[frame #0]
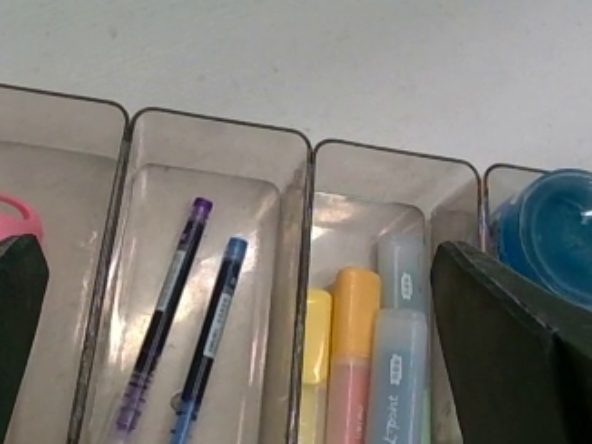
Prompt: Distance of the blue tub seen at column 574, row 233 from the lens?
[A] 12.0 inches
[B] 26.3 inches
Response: A

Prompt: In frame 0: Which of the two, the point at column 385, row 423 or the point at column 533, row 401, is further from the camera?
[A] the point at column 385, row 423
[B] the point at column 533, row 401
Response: A

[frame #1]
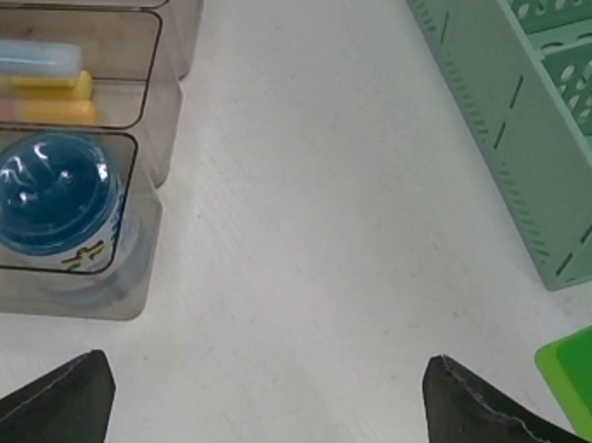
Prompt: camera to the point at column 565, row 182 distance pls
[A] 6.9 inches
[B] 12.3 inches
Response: B

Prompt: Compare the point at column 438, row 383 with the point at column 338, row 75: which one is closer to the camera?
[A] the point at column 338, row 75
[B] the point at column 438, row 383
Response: B

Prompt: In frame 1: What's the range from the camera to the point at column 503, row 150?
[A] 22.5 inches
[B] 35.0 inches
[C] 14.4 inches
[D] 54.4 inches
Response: C

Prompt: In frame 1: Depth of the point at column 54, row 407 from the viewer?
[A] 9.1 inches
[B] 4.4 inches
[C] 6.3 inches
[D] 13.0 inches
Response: B

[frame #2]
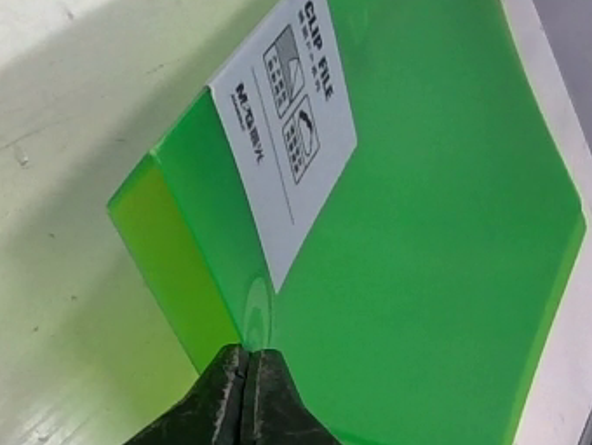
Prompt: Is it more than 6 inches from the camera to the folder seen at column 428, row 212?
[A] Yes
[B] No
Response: A

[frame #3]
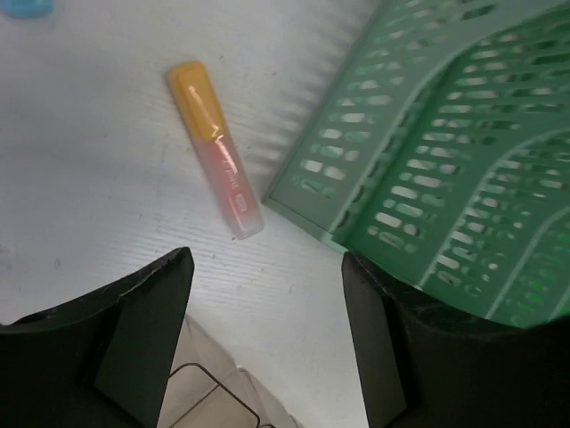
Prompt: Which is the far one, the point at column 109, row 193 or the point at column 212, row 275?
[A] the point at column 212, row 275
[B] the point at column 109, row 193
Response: A

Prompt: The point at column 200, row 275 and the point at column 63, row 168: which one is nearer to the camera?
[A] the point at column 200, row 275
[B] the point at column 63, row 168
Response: B

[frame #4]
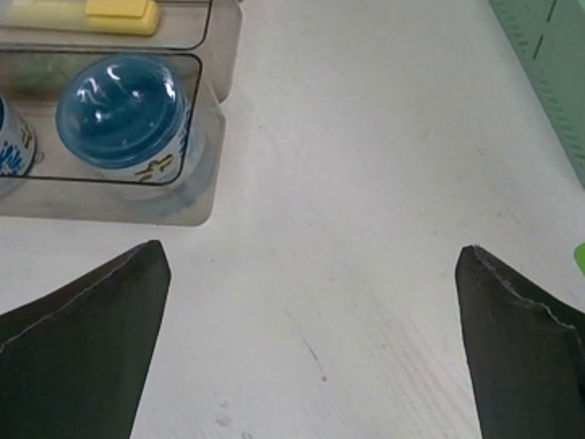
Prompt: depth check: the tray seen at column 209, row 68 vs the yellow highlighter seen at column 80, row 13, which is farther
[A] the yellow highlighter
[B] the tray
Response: A

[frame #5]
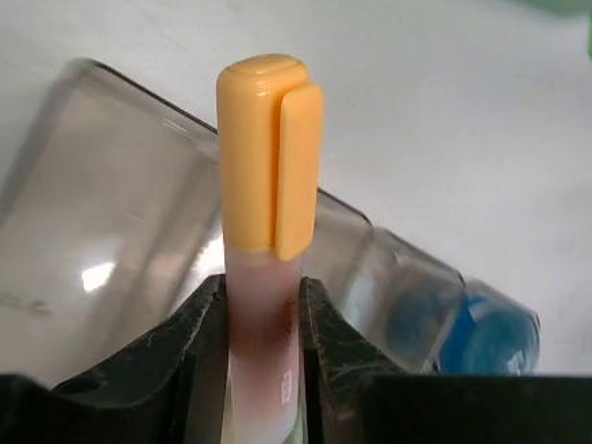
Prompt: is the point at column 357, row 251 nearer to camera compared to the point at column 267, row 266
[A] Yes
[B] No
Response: B

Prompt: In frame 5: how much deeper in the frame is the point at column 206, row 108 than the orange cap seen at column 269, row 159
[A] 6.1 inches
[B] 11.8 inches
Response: A

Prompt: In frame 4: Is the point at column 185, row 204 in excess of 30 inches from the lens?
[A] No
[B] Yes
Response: A

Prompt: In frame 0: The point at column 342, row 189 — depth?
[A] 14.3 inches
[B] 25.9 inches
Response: A

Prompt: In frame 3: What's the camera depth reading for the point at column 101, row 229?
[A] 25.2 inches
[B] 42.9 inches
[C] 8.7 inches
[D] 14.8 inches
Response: C

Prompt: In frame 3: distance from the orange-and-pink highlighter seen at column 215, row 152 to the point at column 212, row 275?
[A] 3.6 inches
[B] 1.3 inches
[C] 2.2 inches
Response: A

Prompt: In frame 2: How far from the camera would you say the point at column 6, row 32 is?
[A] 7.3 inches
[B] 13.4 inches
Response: A

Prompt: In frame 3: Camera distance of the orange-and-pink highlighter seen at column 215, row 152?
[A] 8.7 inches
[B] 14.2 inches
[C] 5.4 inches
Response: A

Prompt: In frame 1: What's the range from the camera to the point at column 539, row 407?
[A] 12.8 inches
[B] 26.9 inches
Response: A

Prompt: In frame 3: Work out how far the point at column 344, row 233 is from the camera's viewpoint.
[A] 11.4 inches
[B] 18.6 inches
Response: A

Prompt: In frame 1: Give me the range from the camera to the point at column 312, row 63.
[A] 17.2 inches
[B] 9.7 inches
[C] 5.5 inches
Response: A

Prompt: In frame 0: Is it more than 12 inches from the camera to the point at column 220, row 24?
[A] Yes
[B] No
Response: A

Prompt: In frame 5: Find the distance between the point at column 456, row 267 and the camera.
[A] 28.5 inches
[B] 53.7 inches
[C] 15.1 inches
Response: C

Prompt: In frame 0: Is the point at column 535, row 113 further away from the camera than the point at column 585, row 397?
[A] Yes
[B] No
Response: A

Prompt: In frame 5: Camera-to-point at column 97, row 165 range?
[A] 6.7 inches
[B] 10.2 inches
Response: B

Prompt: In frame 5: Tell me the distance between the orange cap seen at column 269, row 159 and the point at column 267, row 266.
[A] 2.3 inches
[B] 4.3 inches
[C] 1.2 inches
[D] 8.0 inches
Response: C

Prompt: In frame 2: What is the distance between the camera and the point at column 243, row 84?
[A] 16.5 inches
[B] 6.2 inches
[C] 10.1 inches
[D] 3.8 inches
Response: B

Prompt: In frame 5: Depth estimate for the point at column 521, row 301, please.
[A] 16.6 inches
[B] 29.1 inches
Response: A

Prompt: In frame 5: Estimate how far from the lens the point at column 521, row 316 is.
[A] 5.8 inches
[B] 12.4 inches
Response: B

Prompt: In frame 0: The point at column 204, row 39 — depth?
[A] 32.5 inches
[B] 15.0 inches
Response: B

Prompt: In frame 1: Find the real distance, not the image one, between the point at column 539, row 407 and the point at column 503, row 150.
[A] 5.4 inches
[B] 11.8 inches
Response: A

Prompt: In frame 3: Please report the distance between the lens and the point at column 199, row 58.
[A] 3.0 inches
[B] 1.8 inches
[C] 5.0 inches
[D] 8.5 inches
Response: D

